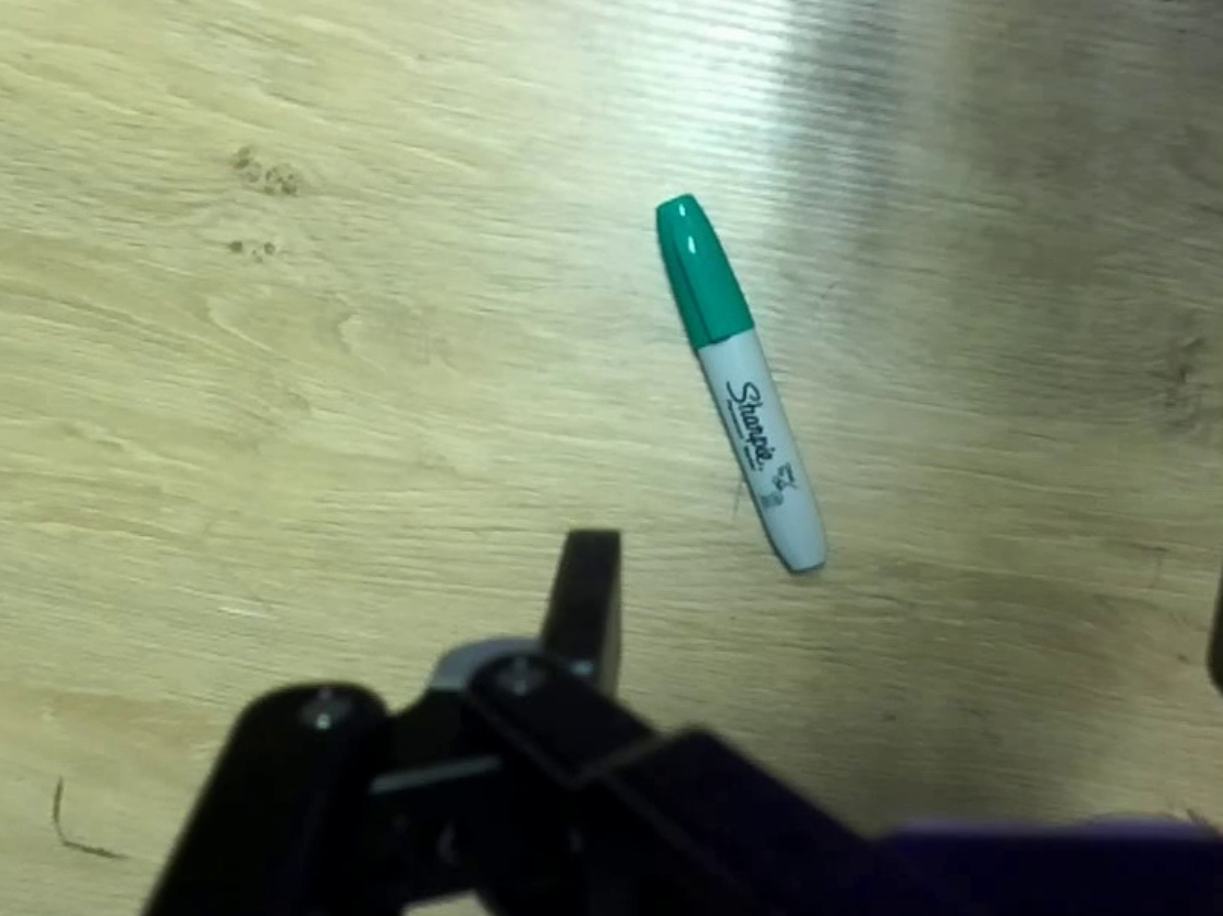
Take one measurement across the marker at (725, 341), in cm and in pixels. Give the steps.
Physical size: about 14.0 cm
Endpoints: (670, 201), (815, 568)
Apparent size = sqrt((815 - 670)^2 + (568 - 201)^2) = 395 px
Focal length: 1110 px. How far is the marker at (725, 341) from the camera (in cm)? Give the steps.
Distance from the camera = focal length * physical size / apparent size = 1110 * 14.0 / 395 = 39.3 cm
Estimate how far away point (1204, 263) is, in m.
0.39
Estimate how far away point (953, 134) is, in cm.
38.7
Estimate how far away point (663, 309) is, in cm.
40.3
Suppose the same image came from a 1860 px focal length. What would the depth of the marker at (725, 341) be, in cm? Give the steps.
Distance from the camera = focal length * physical size / apparent size = 1860 * 14.0 / 395 = 65.9 cm
